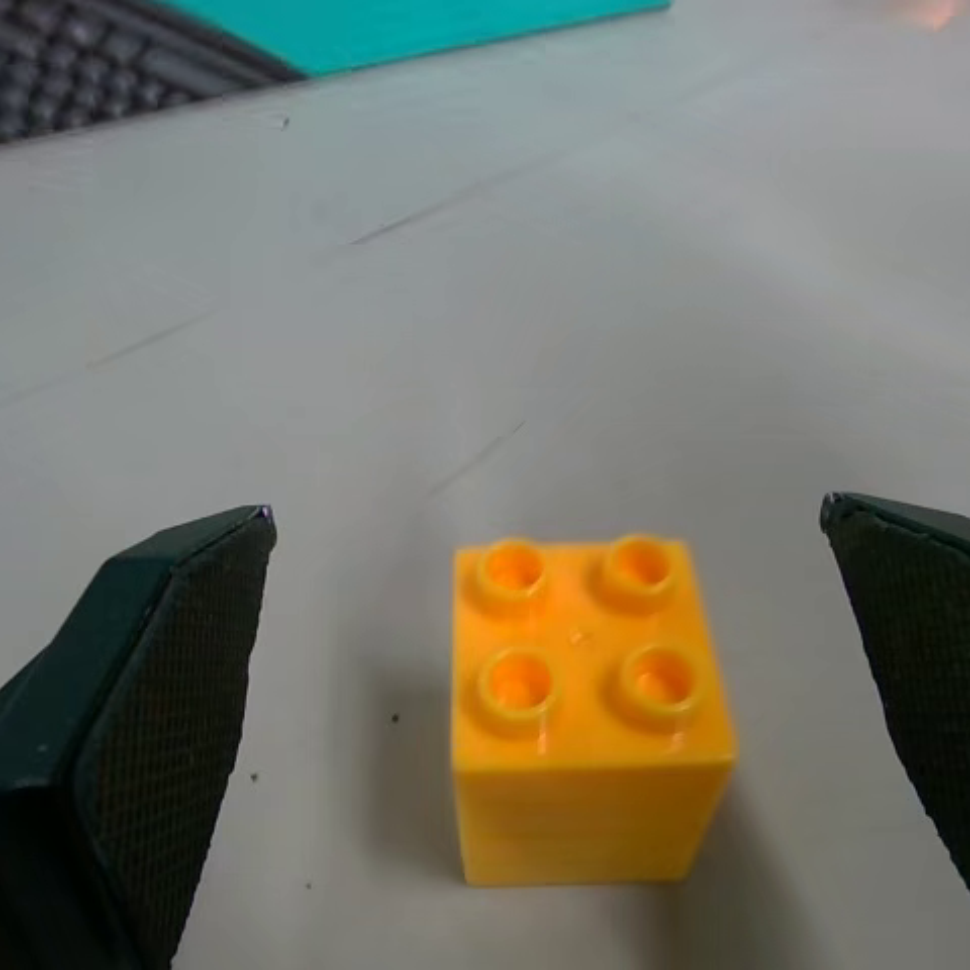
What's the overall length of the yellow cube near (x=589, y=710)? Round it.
0.05 m

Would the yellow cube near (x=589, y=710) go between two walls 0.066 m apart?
Yes

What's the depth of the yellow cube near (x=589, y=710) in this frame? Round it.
0.10 m

